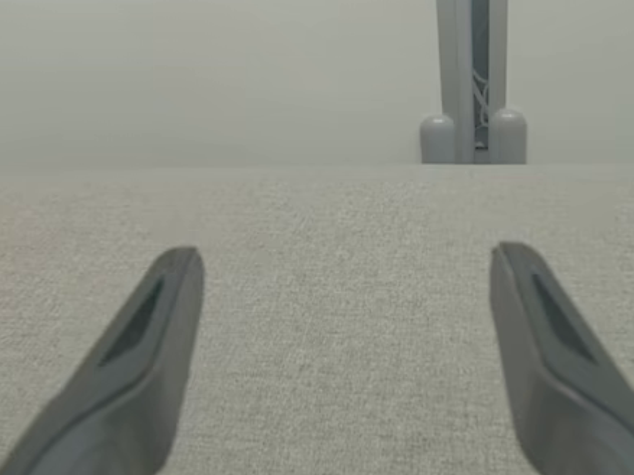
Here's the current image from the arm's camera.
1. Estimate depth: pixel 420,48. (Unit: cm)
Estimated at 71.4 cm.
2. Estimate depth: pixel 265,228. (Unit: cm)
Estimated at 39.1 cm.
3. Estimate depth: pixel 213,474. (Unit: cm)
Estimated at 26.3 cm.
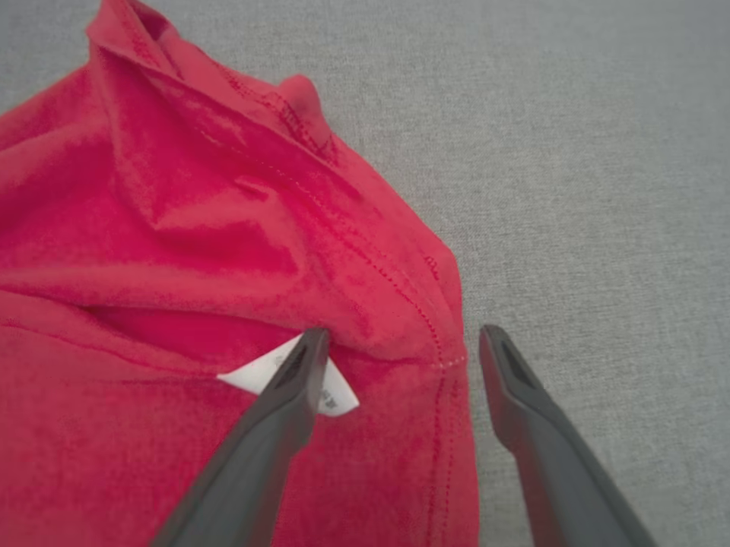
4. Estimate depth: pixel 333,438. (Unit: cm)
Estimated at 11.8 cm.
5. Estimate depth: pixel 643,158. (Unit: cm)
Estimated at 15.1 cm.
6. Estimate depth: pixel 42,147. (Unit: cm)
Estimated at 13.7 cm.
